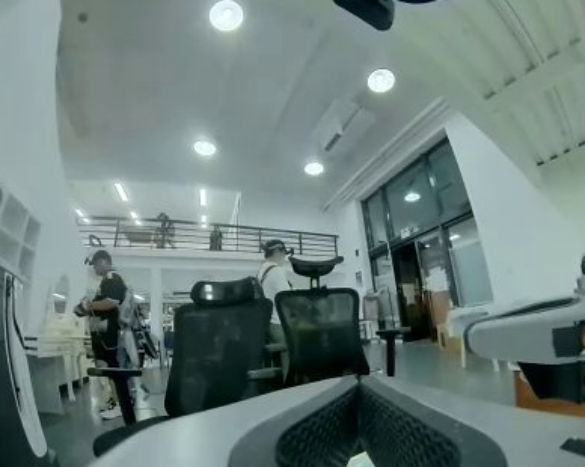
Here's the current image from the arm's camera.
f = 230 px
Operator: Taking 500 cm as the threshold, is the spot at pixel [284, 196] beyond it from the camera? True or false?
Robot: true
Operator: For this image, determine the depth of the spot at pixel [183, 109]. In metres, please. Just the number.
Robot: 5.12
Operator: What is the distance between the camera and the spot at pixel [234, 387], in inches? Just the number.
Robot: 35
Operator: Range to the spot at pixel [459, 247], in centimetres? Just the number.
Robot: 380
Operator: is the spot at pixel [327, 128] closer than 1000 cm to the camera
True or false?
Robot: true
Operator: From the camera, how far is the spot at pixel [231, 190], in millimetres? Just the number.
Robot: 7301
